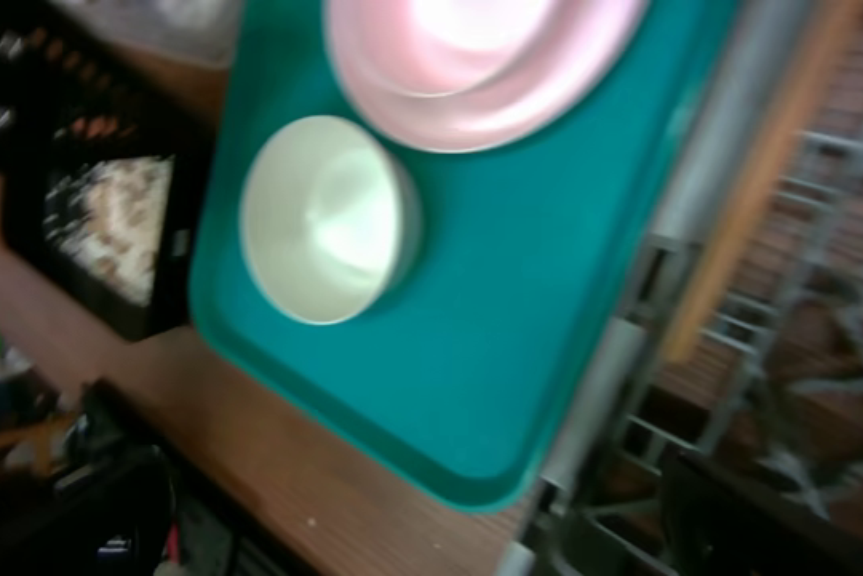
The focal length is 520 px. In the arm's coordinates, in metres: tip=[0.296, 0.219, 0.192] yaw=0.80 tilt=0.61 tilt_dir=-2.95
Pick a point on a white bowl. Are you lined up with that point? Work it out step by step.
White bowl: at (330, 210)
Going straight down, the gripper lands at: (605, 330)
Offset right in the image ~ -0.179 m
Offset up in the image ~ 0.061 m
Image right, in the arm's axes = (cos(yaw), sin(yaw)) = (cos(0.80), sin(0.80)) = (0.697, 0.717)
Image up, in the arm's axes = (-sin(yaw), cos(yaw)) = (-0.717, 0.697)
Move = offset right * image right + offset up * image up = -0.179 * (0.697, 0.717) + 0.061 * (-0.717, 0.697) = (-0.168, -0.086) m
Target = tip + move = (0.296, 0.219) + (-0.168, -0.086) = (0.128, 0.133) m
Distance to move = sqrt((-0.168)**2 + (-0.086)**2) = 0.189 m
Lined up (within 0.02 m)? 0.189 >= 0.02, so no
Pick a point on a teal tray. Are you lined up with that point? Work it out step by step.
Teal tray: at (437, 378)
Going straight down, the gripper lands at: (605, 330)
Offset right in the image ~ -0.101 m
Offset up in the image ~ -0.042 m
Image right, in the arm's axes = (cos(yaw), sin(yaw)) = (cos(0.80), sin(0.80)) = (0.697, 0.717)
Image up, in the arm's axes = (-sin(yaw), cos(yaw)) = (-0.717, 0.697)
Move = offset right * image right + offset up * image up = -0.101 * (0.697, 0.717) + (-0.042) * (-0.717, 0.697) = (-0.040, -0.102) m
Target = tip + move = (0.296, 0.219) + (-0.040, -0.102) = (0.256, 0.117) m
Distance to move = sqrt((-0.040)**2 + (-0.102)**2) = 0.110 m
Lined up (within 0.02 m)? 0.110 >= 0.02, so no
